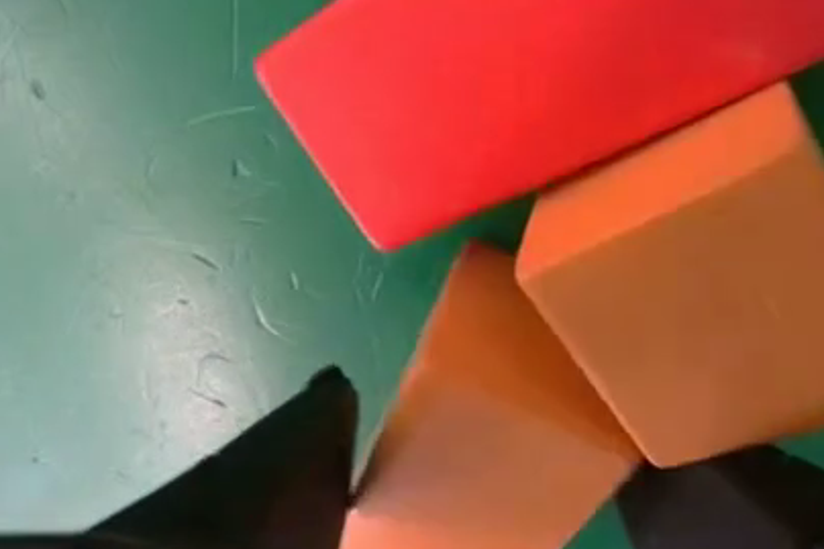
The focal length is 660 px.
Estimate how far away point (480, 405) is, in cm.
8.0
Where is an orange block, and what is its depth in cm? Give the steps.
Pixel: (468, 503)
Edge pixels: (389, 414), (600, 506)
Size in the image = sqrt((600 - 389)^2 + (506 - 414)^2) = 230 px
Physical size: about 3.0 cm
Distance from the camera = focal length * physical size / size in the image = 660 * 3.0 / 230 = 8.6 cm
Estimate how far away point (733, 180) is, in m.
0.060
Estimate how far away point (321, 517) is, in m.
0.080
